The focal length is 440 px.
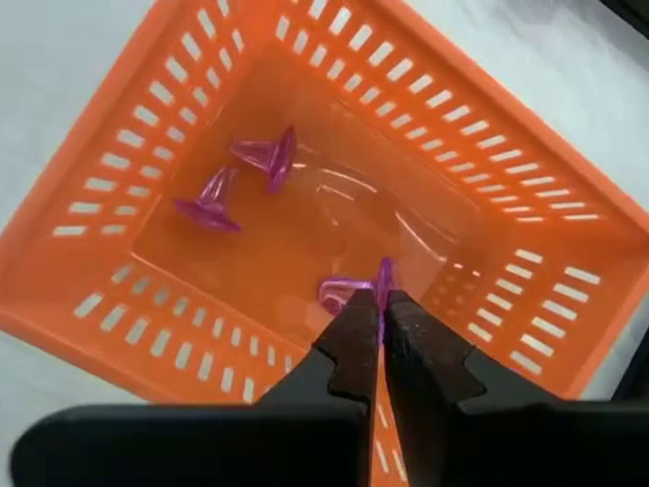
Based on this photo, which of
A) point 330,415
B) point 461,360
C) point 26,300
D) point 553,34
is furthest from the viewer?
point 553,34

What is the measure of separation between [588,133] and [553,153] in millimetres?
85

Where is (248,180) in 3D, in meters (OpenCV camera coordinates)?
(-0.027, -0.022, 0.157)

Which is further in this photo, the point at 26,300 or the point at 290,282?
the point at 290,282

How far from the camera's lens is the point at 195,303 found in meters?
0.154

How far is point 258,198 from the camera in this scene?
0.522 feet

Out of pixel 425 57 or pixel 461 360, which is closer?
pixel 461 360

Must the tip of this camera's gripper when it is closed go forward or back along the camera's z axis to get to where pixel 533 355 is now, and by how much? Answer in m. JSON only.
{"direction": "forward", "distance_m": 0.036}

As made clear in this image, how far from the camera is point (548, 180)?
0.438 feet

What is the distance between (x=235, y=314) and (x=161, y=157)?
61 millimetres

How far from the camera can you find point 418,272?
175 mm

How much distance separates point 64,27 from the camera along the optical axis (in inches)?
5.64

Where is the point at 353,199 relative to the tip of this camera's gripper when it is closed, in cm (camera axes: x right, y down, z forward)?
(-0.5, -3.5, 5.7)

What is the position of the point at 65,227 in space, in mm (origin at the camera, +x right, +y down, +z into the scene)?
(-62, -4, 109)

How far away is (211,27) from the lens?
122mm

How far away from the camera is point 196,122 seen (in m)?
0.144

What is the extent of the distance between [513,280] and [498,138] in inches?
2.58

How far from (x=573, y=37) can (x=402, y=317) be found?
160mm

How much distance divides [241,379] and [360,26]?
0.344ft

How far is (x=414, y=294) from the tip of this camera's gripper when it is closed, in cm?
7.1

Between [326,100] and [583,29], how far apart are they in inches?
4.55

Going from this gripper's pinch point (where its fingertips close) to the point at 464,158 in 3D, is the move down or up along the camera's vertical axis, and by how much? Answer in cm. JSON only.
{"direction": "up", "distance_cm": 4.8}

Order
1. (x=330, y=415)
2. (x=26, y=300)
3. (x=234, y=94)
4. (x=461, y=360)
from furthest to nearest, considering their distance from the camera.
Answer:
(x=234, y=94) > (x=26, y=300) > (x=461, y=360) > (x=330, y=415)

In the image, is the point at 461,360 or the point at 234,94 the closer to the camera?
the point at 461,360

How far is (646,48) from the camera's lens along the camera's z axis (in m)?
0.183

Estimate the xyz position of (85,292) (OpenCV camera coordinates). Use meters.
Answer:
(-0.064, 0.013, 0.121)

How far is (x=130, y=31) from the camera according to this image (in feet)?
0.482
